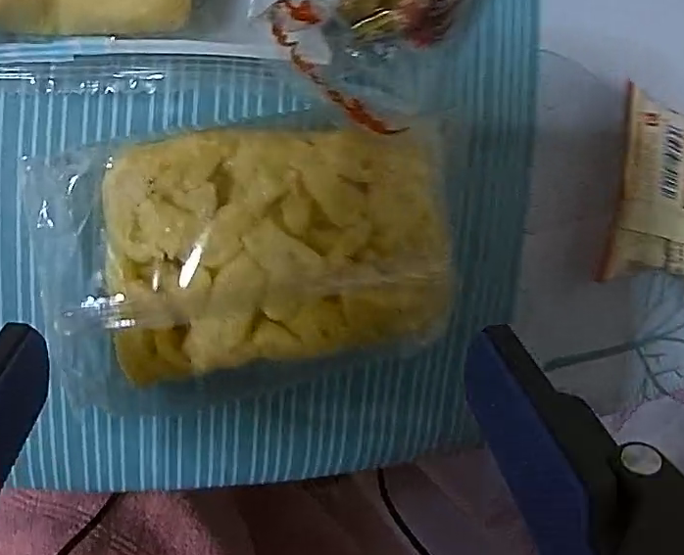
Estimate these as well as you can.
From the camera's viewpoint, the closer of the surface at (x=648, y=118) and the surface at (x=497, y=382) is the surface at (x=497, y=382).
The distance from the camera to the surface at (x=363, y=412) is 7 inches.
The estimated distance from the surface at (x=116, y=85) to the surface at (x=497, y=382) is 4 inches.
